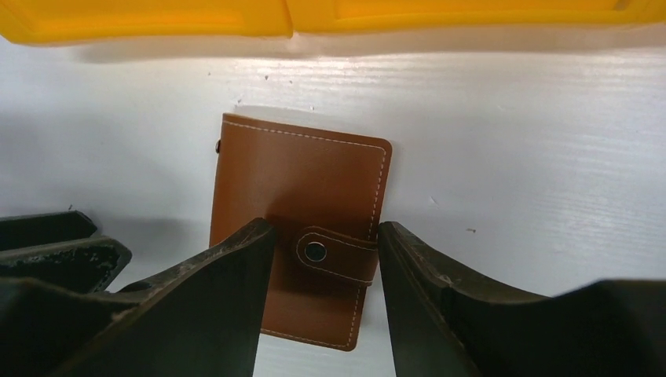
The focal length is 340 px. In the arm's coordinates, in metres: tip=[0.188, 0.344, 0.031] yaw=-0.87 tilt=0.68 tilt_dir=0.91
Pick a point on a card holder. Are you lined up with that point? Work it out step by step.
Card holder: pixel (301, 177)
Spot straight below the gripper: (326, 225)
Offset right in the image ≈ -0.011 m
Offset up in the image ≈ 0.021 m
Image right, in the arm's axes = (cos(yaw), sin(yaw)) = (cos(-0.87), sin(-0.87)) = (0.645, -0.764)
Image up, in the arm's axes = (-sin(yaw), cos(yaw)) = (0.764, 0.645)
Move = offset right · image right + offset up · image up = -0.011 · (0.645, -0.764) + 0.021 · (0.764, 0.645) = (0.009, 0.022) m
New position = tip + move = (0.188, 0.344) + (0.009, 0.022) = (0.197, 0.366) m
Length of the move = √(0.009² + 0.022²) = 0.024 m
Lined up (within 0.02 m)? 0.024 ≥ 0.02, so no
